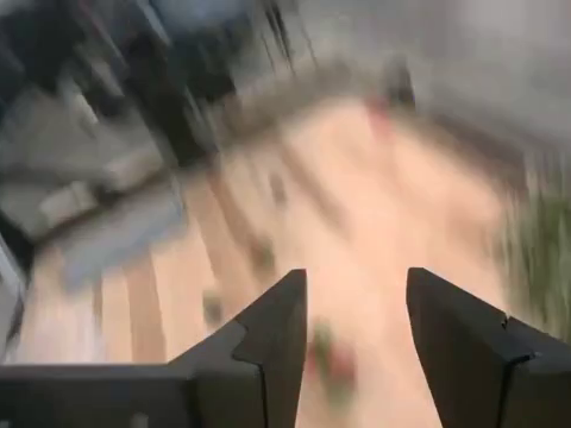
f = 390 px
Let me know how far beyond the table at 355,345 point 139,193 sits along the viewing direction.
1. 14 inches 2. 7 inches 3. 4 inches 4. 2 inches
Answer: 1
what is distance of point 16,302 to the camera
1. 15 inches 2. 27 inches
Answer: 2
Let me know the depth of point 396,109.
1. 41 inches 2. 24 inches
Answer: 2
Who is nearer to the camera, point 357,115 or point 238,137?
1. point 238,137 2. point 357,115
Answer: 2
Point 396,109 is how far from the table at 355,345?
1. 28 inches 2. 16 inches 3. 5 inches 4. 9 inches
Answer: 2
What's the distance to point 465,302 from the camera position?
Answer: 3 inches
